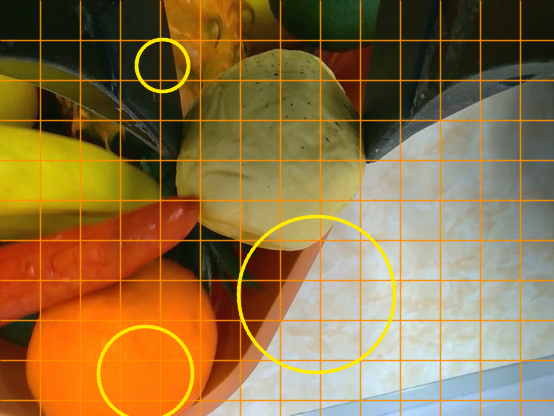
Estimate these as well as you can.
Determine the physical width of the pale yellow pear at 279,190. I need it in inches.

~2.5 inches.

